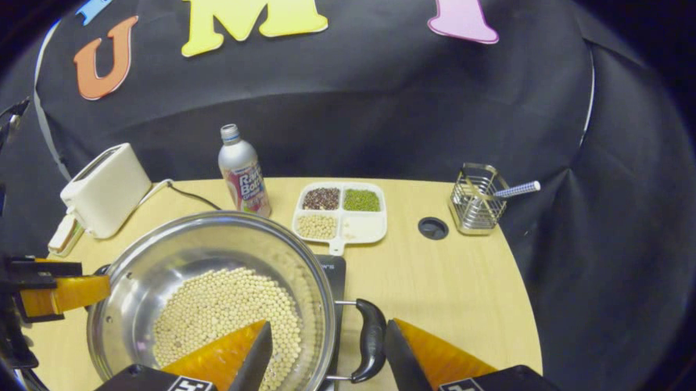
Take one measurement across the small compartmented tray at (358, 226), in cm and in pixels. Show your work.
Physical size ≈ 15.5 cm
Opposite edges: (293, 218), (386, 218)
Size in pixels = 386 − 293 = 93 px
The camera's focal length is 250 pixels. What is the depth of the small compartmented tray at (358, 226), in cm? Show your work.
Distance from the camera = focal length × physical size ÷ size in pixels = 250 × 15.5 ÷ 93 = 41.7 cm
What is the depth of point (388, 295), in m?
0.31
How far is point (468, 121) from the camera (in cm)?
46.1
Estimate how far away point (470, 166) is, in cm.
36.6
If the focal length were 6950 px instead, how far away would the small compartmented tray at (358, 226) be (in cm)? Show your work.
Distance from the camera = focal length × physical size ÷ size in pixels = 6950 × 15.5 ÷ 93 = 1158.3 cm
